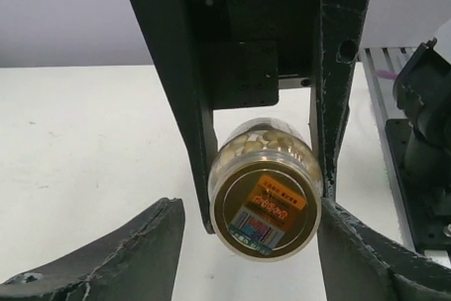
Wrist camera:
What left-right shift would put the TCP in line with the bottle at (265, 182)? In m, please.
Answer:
Right: 0.006 meters.
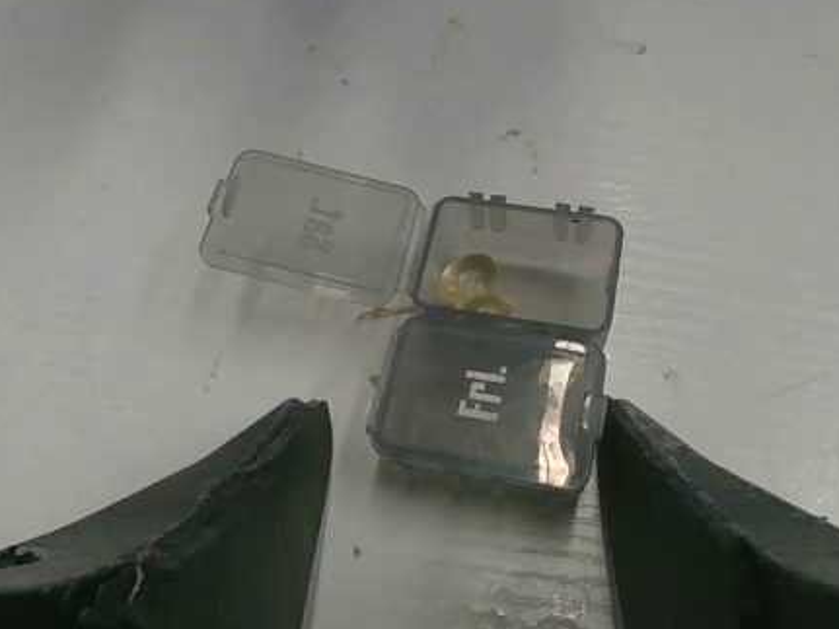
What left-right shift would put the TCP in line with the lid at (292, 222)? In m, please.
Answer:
Left: 0.034 meters.
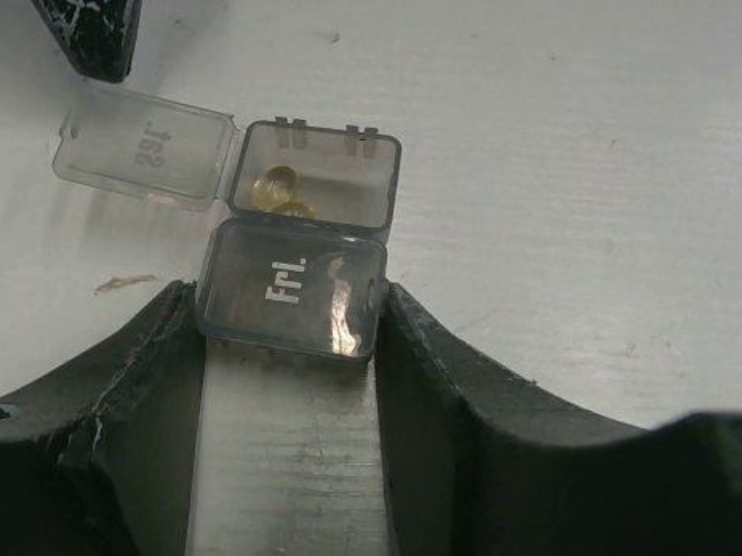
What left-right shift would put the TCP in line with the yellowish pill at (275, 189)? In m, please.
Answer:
Left: 0.004 meters.
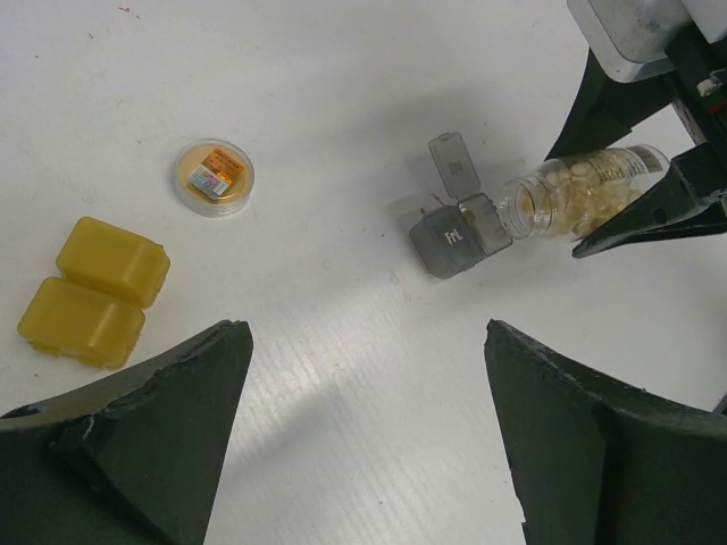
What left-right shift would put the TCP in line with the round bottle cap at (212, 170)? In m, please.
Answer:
Left: 0.078 meters.
